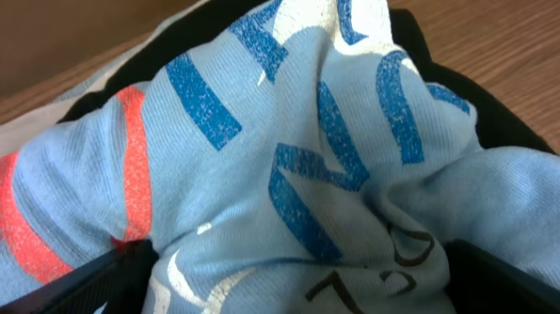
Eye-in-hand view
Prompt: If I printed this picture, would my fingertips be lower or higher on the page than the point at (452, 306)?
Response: higher

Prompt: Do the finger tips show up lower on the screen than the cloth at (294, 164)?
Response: yes

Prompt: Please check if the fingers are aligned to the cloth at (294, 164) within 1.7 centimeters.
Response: no

